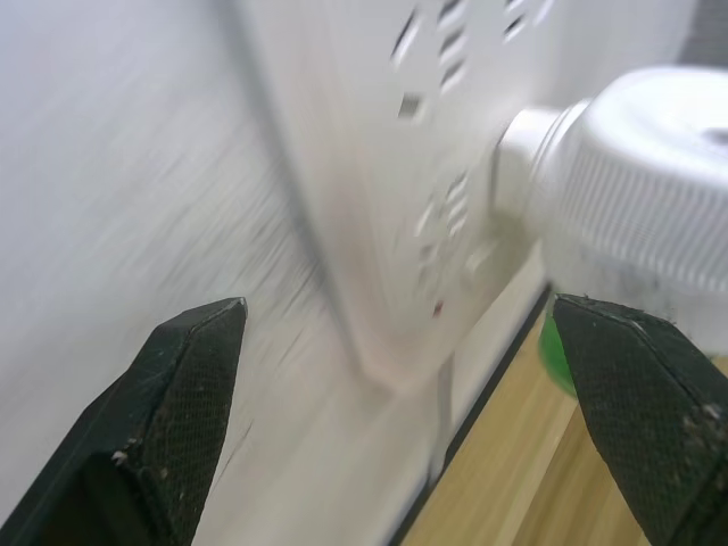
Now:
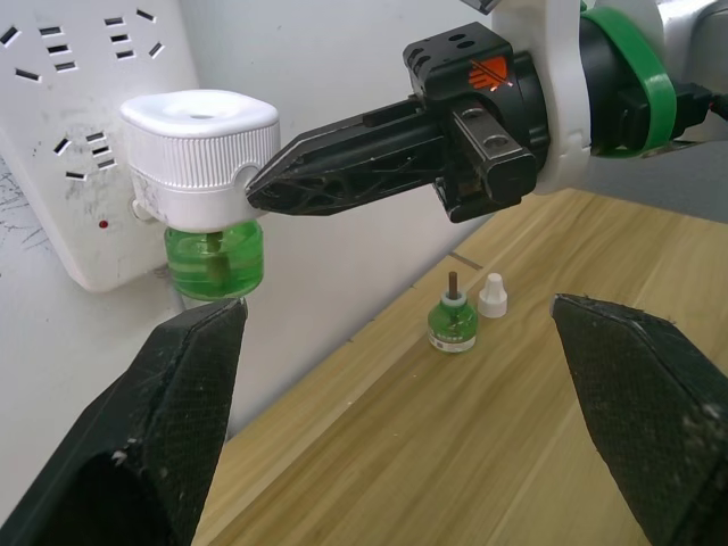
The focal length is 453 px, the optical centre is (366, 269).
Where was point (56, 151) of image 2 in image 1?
[417, 226]
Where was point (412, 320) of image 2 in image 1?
hidden
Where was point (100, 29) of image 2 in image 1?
out of view
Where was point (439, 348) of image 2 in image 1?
hidden
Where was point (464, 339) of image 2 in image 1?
hidden
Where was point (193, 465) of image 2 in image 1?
on the gripper
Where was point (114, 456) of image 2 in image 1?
on the gripper
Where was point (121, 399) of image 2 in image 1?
on the gripper
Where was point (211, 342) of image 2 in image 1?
on the gripper
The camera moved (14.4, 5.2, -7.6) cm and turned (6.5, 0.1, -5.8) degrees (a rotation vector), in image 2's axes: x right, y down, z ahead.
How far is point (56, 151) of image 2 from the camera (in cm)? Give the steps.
Same point in image 1: (417, 226)
Lens distortion: small
Without the rotation = (417, 226) rotated by (-6.5, -0.1, 5.8) degrees = (417, 283)
Disparity in x = 417 − 56 = 361 px
Pixels from centre = 417 − 366 = 51 px
Depth = (focal length × move right − pixels from centre × move ahead) / disparity = (453 × 14.4 − 51 × (-7.6)) / 361 = (6523.2 − (-387.6)) / 361 = 6910.8 / 361 = 19.1 cm
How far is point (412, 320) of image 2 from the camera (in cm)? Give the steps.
Same point in image 1: hidden, so can't triangulate
Estimated depth ≈ 47.1 cm
